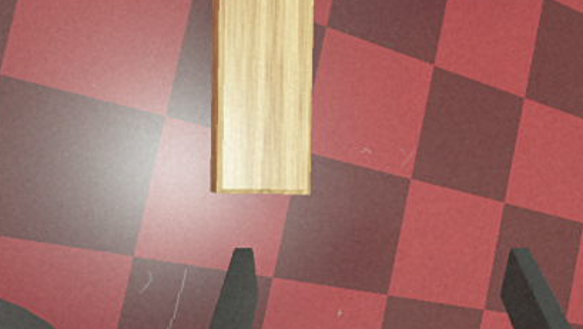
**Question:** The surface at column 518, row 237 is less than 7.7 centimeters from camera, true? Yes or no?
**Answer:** no

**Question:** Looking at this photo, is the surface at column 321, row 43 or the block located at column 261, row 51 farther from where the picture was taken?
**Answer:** surface at column 321, row 43

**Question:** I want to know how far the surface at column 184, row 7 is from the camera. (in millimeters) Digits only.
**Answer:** 148

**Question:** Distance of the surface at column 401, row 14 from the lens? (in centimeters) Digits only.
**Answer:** 16.6

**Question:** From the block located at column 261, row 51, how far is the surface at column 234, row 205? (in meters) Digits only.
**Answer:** 0.047

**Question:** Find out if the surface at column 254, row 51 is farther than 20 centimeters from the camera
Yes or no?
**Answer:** no

